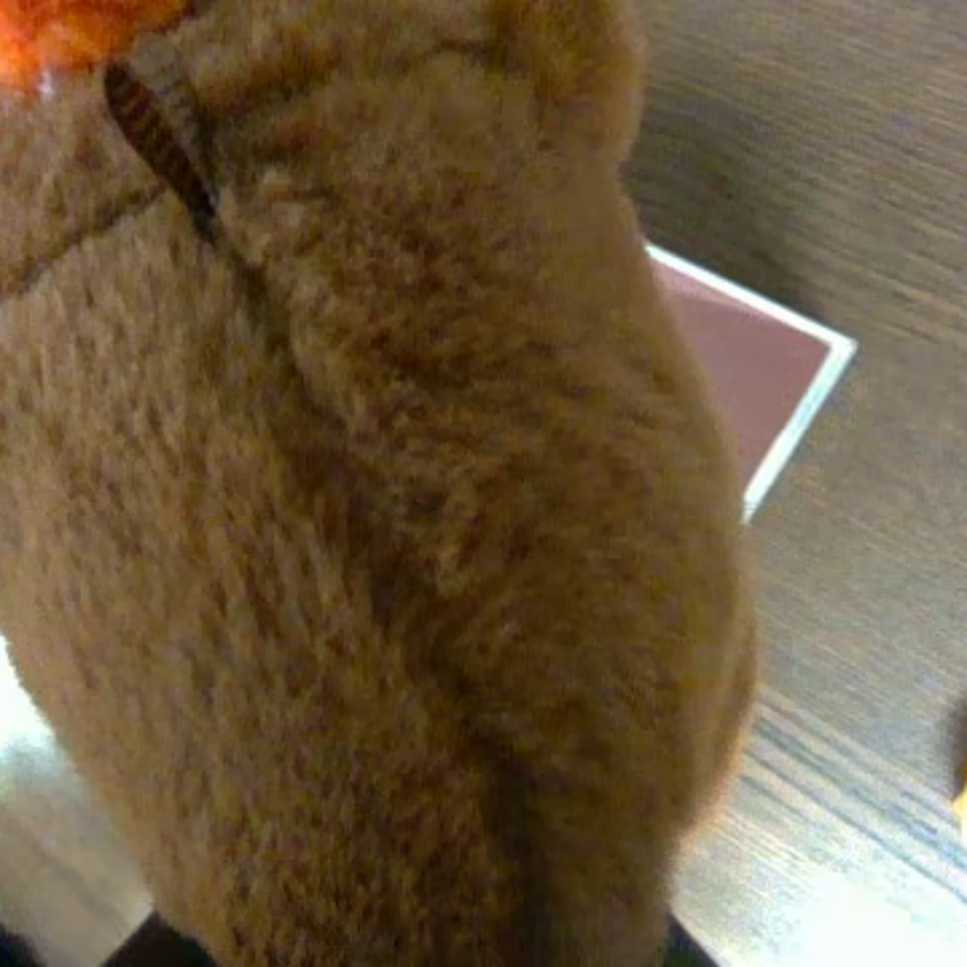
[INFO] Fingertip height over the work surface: 0.265 m
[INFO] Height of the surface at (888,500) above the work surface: 0.000 m
